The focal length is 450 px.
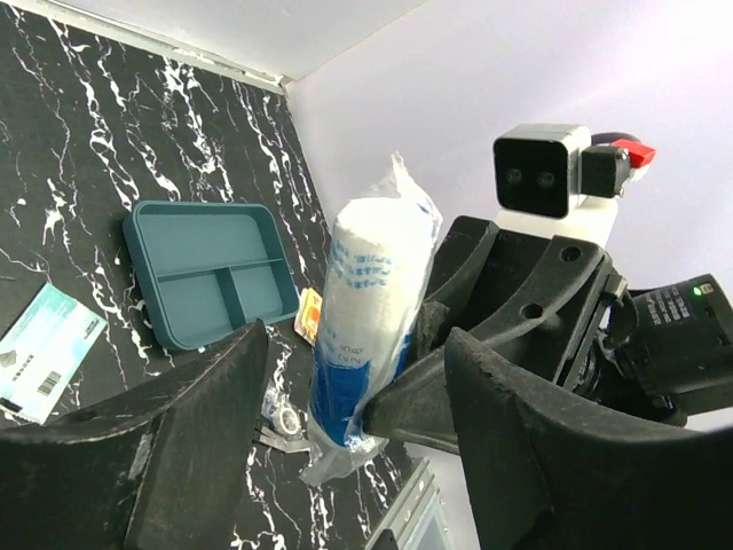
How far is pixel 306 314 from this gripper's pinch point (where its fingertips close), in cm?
50.4

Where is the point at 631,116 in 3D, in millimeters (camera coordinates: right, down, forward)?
(383, -227, 623)

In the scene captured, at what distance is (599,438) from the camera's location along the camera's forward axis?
0.06m

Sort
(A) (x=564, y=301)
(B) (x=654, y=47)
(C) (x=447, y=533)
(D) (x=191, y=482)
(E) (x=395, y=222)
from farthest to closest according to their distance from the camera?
(C) (x=447, y=533) > (B) (x=654, y=47) > (A) (x=564, y=301) > (E) (x=395, y=222) > (D) (x=191, y=482)

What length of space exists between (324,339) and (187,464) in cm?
6.1

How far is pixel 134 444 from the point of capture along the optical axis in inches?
2.53

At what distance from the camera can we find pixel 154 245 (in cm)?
47.1

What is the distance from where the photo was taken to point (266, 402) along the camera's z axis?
53.8cm

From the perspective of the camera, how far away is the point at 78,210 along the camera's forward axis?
1.358 feet

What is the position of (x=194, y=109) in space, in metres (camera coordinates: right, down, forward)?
(-0.216, -0.222, 0.588)

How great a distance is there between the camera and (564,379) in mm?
194

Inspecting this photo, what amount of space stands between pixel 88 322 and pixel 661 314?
425mm

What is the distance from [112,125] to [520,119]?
55.7 centimetres

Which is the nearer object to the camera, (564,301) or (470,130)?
(564,301)

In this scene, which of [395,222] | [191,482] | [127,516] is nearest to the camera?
[127,516]

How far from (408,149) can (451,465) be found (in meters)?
0.58

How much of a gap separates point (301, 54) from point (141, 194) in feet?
1.40

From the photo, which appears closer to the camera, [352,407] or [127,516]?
[127,516]

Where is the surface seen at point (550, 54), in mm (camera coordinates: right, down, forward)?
(283, -329, 655)

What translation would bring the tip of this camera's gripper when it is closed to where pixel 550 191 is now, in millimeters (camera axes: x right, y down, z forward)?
(98, -62, 75)

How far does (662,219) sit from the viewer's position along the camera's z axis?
625 mm

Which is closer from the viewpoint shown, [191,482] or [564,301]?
[191,482]

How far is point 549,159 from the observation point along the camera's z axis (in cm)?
21.6

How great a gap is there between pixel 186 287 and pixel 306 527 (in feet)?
1.06

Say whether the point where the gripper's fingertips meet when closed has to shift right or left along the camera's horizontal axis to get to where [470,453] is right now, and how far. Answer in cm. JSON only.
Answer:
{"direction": "right", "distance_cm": 3.0}

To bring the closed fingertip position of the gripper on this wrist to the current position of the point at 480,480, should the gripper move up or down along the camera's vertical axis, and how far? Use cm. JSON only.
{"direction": "down", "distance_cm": 2.8}

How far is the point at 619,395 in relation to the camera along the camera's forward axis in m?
0.27
